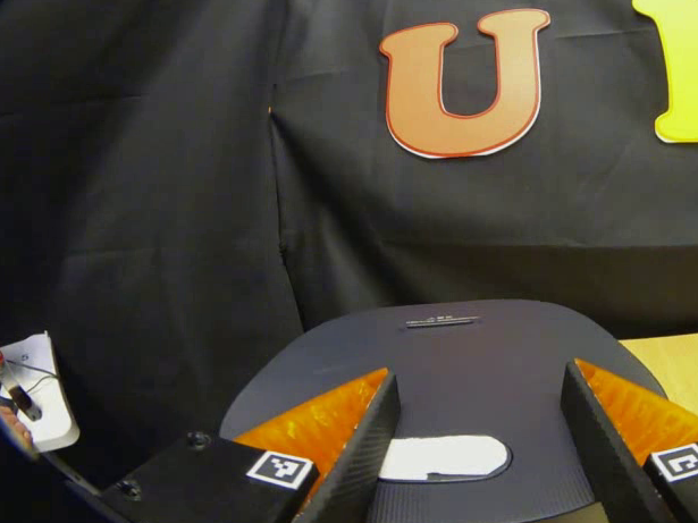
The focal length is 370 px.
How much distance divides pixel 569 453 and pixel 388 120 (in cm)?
59.0

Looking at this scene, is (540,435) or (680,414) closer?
(680,414)

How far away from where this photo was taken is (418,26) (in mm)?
518

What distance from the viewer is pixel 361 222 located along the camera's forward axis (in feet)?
2.125

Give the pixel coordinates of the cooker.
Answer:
(440, 378)

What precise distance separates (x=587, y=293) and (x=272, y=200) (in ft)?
2.051

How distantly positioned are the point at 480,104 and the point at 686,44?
0.341 meters

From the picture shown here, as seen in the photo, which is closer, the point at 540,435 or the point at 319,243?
the point at 540,435

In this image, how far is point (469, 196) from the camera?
20.08 inches

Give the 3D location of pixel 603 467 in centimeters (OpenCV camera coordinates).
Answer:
(6.6, 7.6, 7.2)

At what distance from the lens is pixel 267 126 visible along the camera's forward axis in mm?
721

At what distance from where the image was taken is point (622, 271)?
15.83 inches

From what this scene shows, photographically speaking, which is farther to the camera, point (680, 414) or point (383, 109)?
point (383, 109)

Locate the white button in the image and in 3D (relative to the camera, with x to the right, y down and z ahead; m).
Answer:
(443, 458), at (0.027, 0.087, 0.117)

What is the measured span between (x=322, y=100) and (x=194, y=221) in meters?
0.370

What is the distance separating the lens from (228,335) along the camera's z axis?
74.2 centimetres

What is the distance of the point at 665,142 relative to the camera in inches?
12.25

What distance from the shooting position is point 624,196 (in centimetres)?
37.0

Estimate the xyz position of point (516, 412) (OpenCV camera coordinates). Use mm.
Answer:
(65, 77, 131)
